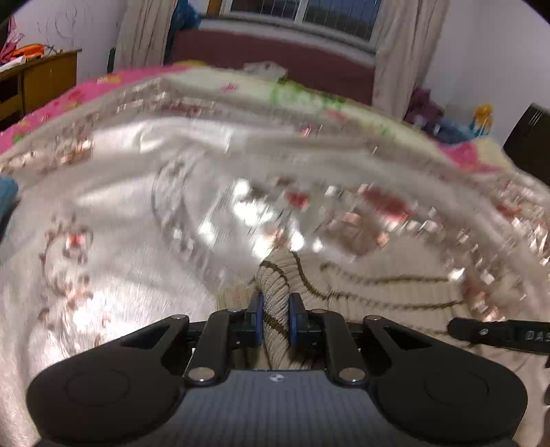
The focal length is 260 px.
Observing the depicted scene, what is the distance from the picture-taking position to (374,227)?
0.301m

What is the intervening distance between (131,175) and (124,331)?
0.592ft

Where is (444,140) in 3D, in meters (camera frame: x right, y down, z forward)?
(1.042, -0.602, 1.243)

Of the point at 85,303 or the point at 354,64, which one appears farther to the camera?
the point at 354,64

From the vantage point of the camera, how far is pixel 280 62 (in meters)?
1.545

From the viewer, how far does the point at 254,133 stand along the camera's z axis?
39.0cm

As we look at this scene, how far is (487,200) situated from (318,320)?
2.602 ft

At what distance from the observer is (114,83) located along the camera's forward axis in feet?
1.743

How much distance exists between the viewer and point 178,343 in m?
0.078

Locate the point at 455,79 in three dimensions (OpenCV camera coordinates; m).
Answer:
(1.447, -1.277, 1.376)

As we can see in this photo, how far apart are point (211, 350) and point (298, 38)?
2144 millimetres

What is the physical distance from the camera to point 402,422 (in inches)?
1.53

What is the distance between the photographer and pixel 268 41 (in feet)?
4.908

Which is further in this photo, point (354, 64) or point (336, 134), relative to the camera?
point (354, 64)

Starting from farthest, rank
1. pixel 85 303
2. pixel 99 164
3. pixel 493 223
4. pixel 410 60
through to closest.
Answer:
1. pixel 410 60
2. pixel 493 223
3. pixel 99 164
4. pixel 85 303

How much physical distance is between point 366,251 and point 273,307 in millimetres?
151

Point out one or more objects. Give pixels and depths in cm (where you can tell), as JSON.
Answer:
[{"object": "wooden cabinet", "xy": [41, 82]}, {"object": "shiny floral bedspread", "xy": [144, 213], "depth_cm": 21.3}, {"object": "window", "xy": [303, 13]}, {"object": "dark chair", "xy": [529, 137]}]

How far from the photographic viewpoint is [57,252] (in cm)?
14.7
